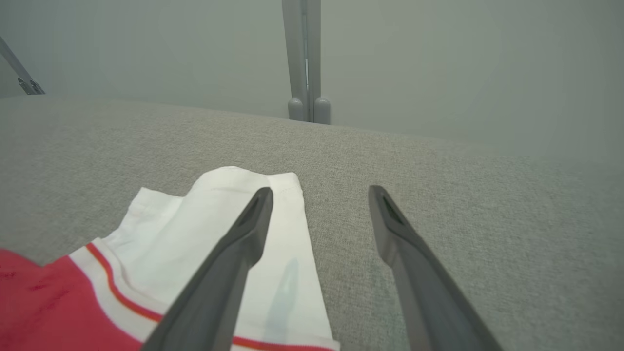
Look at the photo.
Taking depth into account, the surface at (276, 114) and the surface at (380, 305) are 56 centimeters apart.
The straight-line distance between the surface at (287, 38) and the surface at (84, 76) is 68 centimeters.
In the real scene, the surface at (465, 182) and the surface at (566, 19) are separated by 41 centimeters, point to point.
